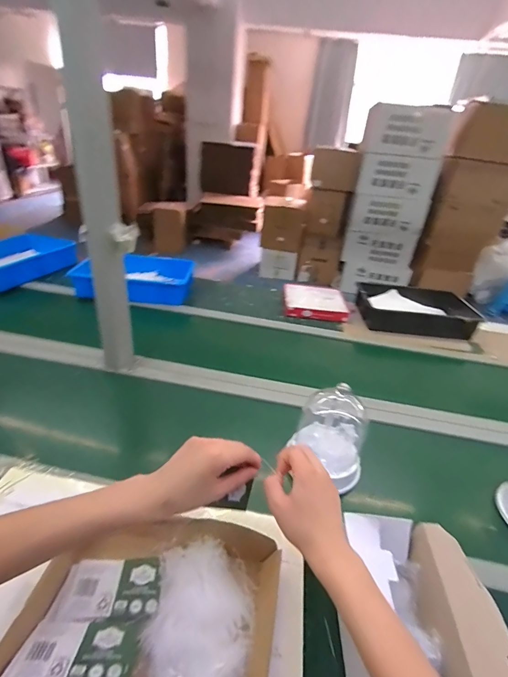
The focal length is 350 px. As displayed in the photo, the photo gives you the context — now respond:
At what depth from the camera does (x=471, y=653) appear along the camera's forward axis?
15.57 inches

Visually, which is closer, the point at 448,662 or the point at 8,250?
the point at 448,662

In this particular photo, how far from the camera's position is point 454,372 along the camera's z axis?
1.168m

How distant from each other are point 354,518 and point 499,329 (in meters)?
1.201

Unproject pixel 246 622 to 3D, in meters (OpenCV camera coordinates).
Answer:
(-0.011, 0.384, 0.467)

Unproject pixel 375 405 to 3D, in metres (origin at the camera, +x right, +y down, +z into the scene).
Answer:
(0.316, 0.174, 0.897)

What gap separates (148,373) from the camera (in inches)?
37.46

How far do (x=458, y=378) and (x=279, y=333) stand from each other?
0.617 metres

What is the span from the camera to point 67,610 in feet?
1.511

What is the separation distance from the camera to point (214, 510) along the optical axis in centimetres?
55.9

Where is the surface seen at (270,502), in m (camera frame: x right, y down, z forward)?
(0.020, 0.197, 0.414)

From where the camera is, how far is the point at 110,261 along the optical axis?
0.807 meters

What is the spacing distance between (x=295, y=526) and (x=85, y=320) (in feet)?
4.018

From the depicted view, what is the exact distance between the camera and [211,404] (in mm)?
978

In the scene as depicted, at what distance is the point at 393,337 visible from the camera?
125.7 cm

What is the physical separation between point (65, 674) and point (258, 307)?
1119 mm

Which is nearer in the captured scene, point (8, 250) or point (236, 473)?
point (236, 473)

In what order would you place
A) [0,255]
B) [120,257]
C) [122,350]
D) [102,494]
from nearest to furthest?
1. [102,494]
2. [120,257]
3. [122,350]
4. [0,255]

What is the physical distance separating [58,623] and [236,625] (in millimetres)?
230

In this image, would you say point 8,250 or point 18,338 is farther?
point 8,250

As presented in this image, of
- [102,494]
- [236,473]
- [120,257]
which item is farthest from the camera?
[120,257]

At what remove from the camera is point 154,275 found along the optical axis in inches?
57.51

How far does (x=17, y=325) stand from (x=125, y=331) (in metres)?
0.667
